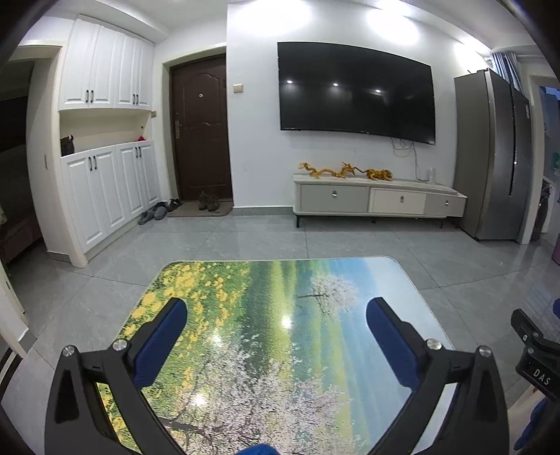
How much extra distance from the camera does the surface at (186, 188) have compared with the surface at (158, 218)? 0.48 m
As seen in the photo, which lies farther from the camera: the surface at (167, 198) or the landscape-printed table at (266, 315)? the surface at (167, 198)
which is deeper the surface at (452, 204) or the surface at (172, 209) the surface at (172, 209)
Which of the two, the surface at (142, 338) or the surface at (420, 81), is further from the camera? the surface at (420, 81)
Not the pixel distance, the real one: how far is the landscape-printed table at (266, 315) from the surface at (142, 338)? 0.31 m
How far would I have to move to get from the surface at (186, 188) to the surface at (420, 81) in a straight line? 3.09 m
